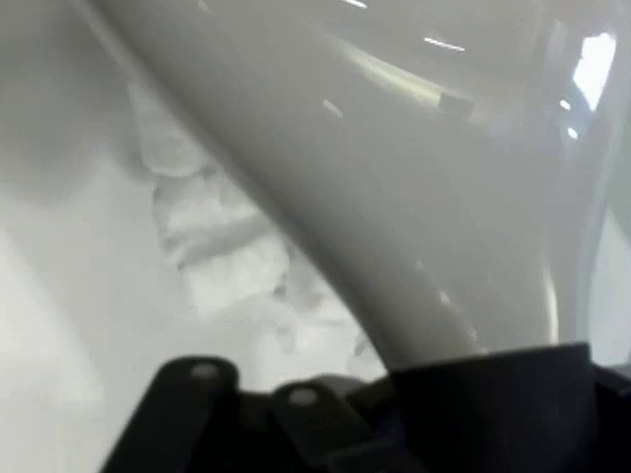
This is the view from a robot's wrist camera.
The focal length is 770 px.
| pixel (611, 295)/the brush at pixel (387, 117) closer to camera | The brush at pixel (387, 117). |
| farther item, pixel (242, 240) vs pixel (2, 60) | Pixel (242, 240). |
| viewer distance to pixel (450, 160) | 12.5 centimetres. |
| pixel (200, 217) z-depth | 21.4 centimetres. |
